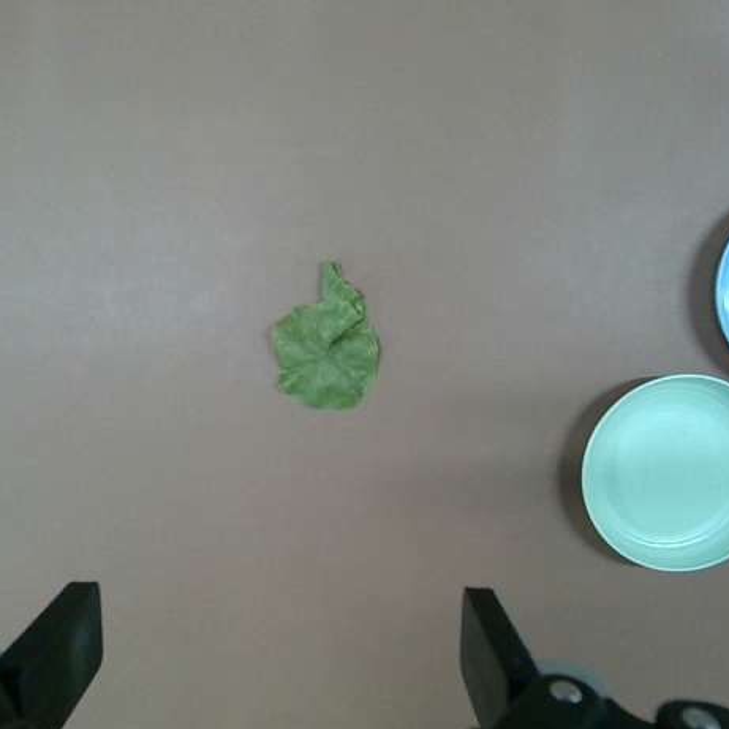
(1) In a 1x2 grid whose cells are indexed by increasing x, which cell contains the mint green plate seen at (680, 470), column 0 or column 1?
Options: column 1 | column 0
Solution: column 1
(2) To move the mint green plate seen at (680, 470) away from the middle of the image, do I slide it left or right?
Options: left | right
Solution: right
